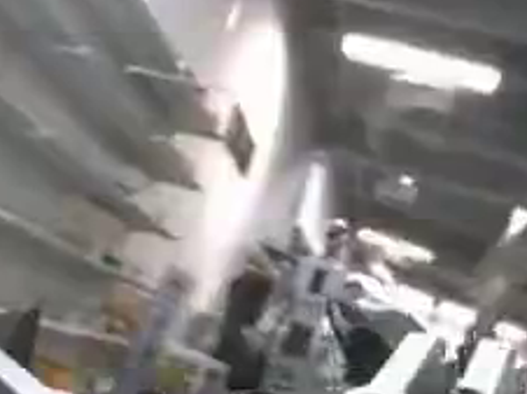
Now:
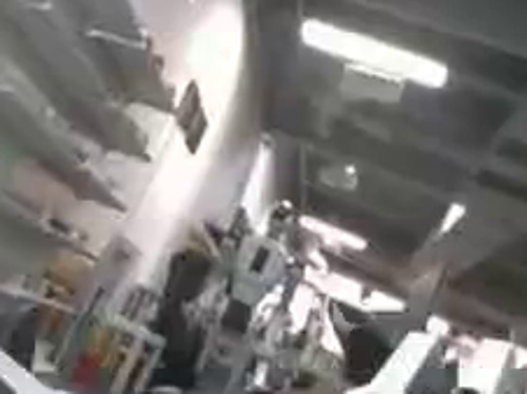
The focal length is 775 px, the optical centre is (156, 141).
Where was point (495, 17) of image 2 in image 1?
out of view
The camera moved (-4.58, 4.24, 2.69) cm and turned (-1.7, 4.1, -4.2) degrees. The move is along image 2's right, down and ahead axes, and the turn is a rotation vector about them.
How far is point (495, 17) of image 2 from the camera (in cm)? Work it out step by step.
Match in image 1: out of view, so can't triangulate
Depth: about 534.6 cm
